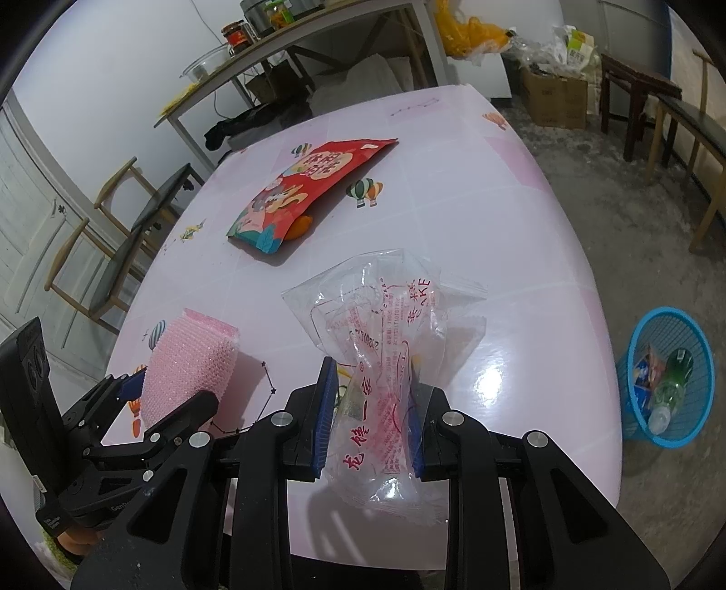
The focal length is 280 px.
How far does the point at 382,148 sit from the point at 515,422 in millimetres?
302

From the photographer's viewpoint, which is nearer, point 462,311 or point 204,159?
point 462,311

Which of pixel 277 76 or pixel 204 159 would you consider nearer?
pixel 204 159

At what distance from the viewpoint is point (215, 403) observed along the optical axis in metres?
0.138

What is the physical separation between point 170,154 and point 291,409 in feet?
6.025

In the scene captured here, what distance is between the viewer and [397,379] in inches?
4.16

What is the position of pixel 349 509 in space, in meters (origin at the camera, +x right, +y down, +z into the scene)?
(-0.011, 0.110, 0.114)

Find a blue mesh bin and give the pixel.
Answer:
(668, 377)

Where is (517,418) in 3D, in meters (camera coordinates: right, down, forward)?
(0.072, 0.059, 0.114)

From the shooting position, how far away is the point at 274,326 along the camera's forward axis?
0.649ft

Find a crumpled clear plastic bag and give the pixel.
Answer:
[376,308]

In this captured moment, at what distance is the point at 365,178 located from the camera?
0.266 meters

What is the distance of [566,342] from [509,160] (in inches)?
7.21

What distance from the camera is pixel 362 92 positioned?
1034 mm

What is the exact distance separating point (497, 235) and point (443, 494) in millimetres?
162

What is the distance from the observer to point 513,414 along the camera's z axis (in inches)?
4.56

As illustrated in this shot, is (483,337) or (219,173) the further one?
(219,173)

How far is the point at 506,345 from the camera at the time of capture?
136 millimetres

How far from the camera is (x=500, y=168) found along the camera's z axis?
0.213 m
